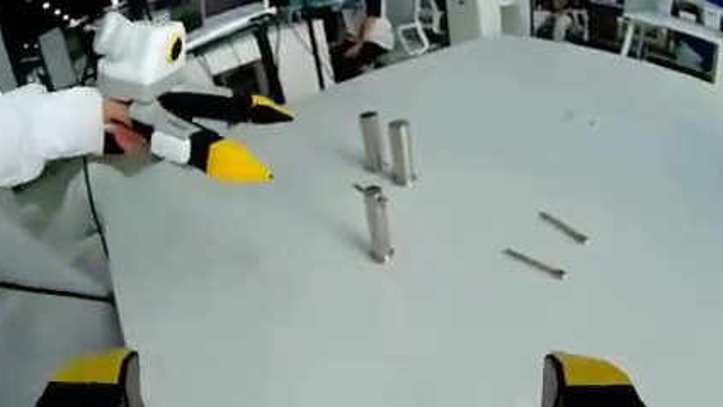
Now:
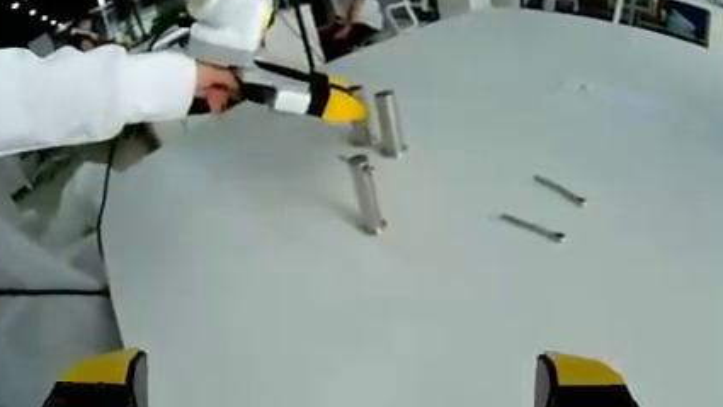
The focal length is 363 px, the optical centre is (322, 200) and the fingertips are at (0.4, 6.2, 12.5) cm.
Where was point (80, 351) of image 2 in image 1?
[83, 355]
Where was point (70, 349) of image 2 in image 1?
[70, 352]
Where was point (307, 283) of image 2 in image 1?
[314, 306]
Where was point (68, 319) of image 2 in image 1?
[73, 323]
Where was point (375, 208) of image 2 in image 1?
[384, 237]
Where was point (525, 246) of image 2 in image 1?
[527, 281]
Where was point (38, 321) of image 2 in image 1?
[42, 322]
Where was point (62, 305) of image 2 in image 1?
[66, 308]
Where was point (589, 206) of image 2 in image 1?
[591, 244]
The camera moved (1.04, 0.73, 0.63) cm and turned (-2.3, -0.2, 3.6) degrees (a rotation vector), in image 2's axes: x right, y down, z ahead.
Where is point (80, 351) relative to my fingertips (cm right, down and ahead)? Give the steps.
In image 1: (83, 355)
Lens distortion: too large to triangulate
Depth by eye ≈ 22.7 cm
Right of the camera ≈ -19.6 cm
Down from the camera ≈ 12.3 cm
From the fingertips = (right, down, depth) - fingertips = (-19.6, 12.3, 22.7) - (0.4, 6.2, 12.5) = (-20.0, 6.1, 10.2) cm
Between the fingers? no
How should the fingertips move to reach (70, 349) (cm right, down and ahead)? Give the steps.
In image 1: (70, 352)
Lens distortion: too large to triangulate
Depth by eye ≈ 22.1 cm
Right of the camera ≈ -20.2 cm
Down from the camera ≈ 12.0 cm
From the fingertips = (right, down, depth) - fingertips = (-20.2, 12.0, 22.1) - (0.4, 6.2, 12.5) = (-20.6, 5.8, 9.6) cm
Between the fingers? no
